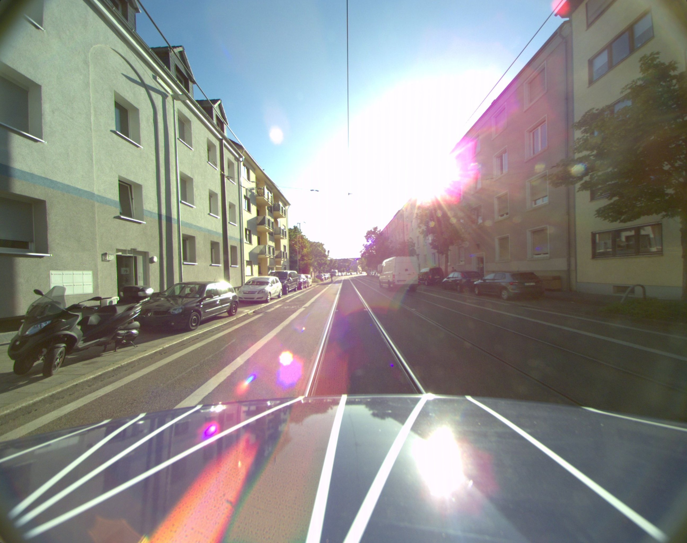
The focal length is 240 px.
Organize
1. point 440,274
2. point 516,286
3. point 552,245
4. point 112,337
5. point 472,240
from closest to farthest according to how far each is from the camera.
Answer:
point 112,337 < point 516,286 < point 552,245 < point 472,240 < point 440,274

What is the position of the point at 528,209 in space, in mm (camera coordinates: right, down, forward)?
(11696, -4117, 15372)

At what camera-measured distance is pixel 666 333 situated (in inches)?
236

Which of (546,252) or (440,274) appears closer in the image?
(546,252)

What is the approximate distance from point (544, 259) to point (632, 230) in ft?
14.7

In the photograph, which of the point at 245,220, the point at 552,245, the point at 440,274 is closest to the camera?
the point at 552,245

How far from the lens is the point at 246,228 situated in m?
20.1

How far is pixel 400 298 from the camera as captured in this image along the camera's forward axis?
1420cm

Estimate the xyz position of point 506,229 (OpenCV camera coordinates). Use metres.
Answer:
(11.72, -3.22, 17.44)

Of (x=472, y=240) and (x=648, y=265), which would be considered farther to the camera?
(x=472, y=240)

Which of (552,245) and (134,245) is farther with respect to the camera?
(552,245)

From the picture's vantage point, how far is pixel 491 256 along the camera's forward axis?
19.4 m

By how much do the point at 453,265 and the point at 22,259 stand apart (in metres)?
28.5

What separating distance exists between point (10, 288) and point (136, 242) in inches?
156

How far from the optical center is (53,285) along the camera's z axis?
263 inches

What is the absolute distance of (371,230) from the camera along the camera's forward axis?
66422mm

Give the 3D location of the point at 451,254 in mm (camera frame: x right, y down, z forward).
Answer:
(11823, -2184, 26767)

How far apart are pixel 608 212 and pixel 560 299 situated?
4.75 m

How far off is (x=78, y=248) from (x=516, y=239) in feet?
71.9

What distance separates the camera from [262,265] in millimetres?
25541

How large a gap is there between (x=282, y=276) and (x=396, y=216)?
4029 cm

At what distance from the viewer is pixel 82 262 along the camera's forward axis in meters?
7.41

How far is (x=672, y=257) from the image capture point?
866cm
